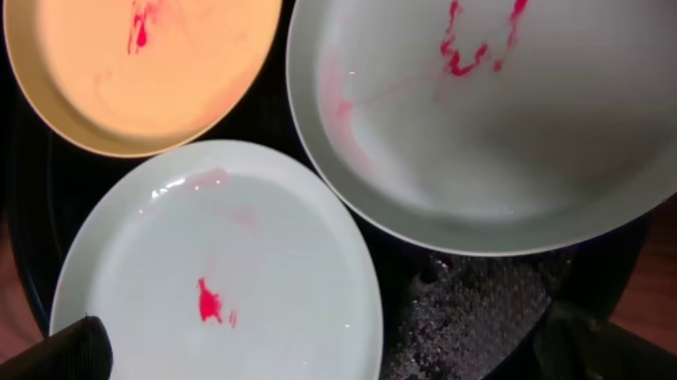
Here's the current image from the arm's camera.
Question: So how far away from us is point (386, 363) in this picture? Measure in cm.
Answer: 21.2 cm

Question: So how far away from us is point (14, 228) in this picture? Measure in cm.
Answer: 26.8 cm

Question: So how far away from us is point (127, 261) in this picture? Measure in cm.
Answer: 24.4 cm

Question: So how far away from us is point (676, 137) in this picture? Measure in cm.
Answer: 16.5 cm

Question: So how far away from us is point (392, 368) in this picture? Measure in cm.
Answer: 21.1 cm

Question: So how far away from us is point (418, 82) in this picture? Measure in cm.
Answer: 20.9 cm

